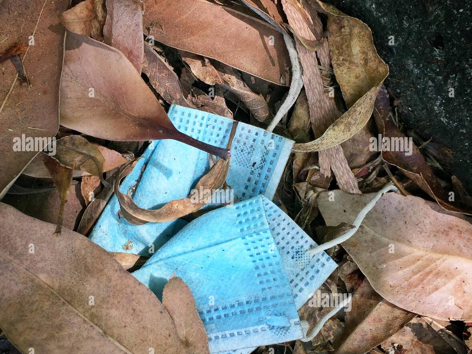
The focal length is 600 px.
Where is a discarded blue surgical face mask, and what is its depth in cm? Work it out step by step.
Position in the image: (243, 277)
Endpoints: (159, 250), (306, 298)
Span in the image = sqrt((306 - 159)**2 + (298 - 250)**2) = 155 px
Real span ~ 6.7 cm
Distance from the camera = focal length * real span / span in the image = 600 * 6.7 / 155 = 25.9 cm
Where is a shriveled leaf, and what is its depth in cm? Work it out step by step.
Position in the image: (111, 97)
Endpoints: (64, 63), (225, 157)
Span in the image = sqrt((225 - 64)**2 + (157 - 63)**2) = 186 px
Real span ~ 7.6 cm
Distance from the camera = focal length * real span / span in the image = 600 * 7.6 / 186 = 24.5 cm
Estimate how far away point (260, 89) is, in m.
0.278
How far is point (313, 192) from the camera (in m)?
0.275
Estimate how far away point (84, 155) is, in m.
0.248
